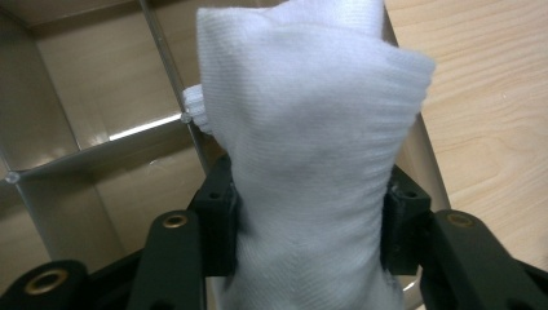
What's the camera depth reading for the spot at pixel (503, 83)?
1: 9 centimetres
2: 5 centimetres
3: 19 centimetres
4: 2 centimetres
3: 19 centimetres
Which is at less depth: the spot at pixel (326, 111) or the spot at pixel (454, 114)?
1: the spot at pixel (454, 114)
2: the spot at pixel (326, 111)
2: the spot at pixel (326, 111)
How far off is the white folded cloth at (304, 149) from whoever took this picture?
1: 3 centimetres
2: 4 centimetres
3: 2 centimetres
4: 7 centimetres
4: 7 centimetres
How far is the white folded cloth at (304, 149) away from the spot at pixel (454, 114)?
1: 34 centimetres
2: 16 centimetres
2: 16 centimetres
